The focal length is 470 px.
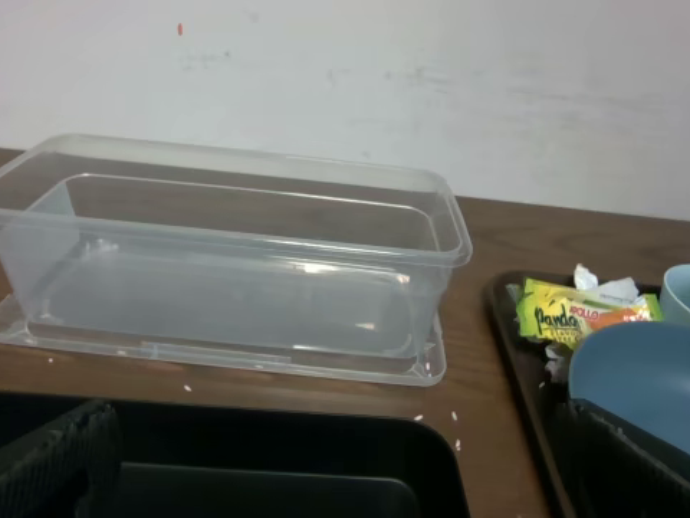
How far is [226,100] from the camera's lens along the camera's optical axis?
0.558 m

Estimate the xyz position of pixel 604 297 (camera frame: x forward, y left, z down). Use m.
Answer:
(0.372, -0.205, 0.030)

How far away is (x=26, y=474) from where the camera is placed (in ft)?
0.217

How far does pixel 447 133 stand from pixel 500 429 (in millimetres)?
383

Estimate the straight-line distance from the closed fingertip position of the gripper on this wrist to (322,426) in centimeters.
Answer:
15.6

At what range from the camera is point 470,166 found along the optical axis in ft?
1.976

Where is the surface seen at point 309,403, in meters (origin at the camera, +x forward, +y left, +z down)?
(0.306, 0.023, 0.095)

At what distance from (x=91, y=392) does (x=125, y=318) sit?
0.054 metres

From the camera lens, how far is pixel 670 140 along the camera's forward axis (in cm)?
58.4

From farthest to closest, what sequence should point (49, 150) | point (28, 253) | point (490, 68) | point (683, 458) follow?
point (490, 68)
point (49, 150)
point (28, 253)
point (683, 458)

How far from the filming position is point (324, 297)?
12.09 inches

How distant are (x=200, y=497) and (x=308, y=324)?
12.5 cm

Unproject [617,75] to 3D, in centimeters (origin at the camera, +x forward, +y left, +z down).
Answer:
(54.3, -31.5, -21.2)

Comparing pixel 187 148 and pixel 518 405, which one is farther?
pixel 187 148

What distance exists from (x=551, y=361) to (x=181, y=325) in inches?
10.61

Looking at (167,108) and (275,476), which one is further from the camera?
(167,108)

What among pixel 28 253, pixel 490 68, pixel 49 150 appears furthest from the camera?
pixel 490 68

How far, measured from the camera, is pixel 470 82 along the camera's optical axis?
0.548 metres

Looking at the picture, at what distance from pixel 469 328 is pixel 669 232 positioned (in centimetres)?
39.4

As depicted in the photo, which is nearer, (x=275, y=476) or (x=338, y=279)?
(x=275, y=476)

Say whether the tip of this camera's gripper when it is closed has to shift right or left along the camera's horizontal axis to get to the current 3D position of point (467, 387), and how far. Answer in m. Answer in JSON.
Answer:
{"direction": "right", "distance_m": 0.090}

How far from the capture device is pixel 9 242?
28.9 centimetres

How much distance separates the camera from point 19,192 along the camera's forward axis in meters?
0.322

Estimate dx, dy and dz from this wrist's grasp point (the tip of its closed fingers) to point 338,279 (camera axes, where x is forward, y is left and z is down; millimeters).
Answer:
(203, 1, -21)

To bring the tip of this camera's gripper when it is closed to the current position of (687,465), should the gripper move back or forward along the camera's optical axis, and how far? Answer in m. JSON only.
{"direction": "back", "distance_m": 0.029}

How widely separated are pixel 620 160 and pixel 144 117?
60.1cm

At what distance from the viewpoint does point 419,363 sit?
341mm
